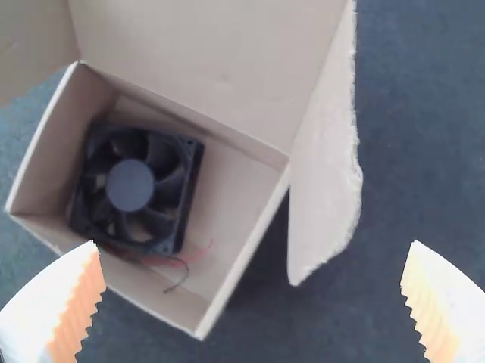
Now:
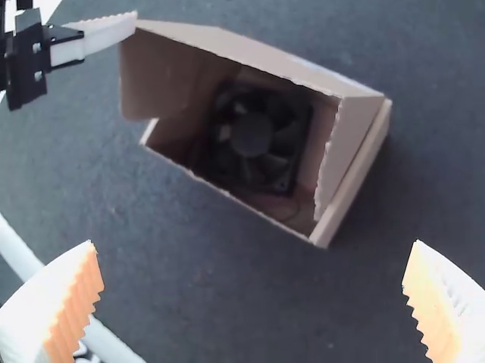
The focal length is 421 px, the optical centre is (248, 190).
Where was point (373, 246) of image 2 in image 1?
[280, 310]
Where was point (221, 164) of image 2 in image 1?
[99, 219]
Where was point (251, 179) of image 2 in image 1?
[133, 238]
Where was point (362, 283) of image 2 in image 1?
[269, 349]
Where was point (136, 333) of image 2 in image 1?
out of view
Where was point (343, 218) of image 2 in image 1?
[243, 278]
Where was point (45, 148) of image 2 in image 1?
out of view
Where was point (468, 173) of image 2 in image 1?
[397, 220]
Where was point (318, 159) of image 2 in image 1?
[210, 209]
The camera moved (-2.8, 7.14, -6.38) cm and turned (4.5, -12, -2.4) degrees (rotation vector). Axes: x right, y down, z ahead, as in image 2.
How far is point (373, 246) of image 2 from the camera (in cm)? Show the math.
In image 1: (280, 310)
Lens distortion: too large to triangulate
Estimated depth ≈ 36.8 cm
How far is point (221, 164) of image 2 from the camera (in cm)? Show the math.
In image 1: (99, 219)
Lens distortion: too large to triangulate
Estimated depth ≈ 40.2 cm
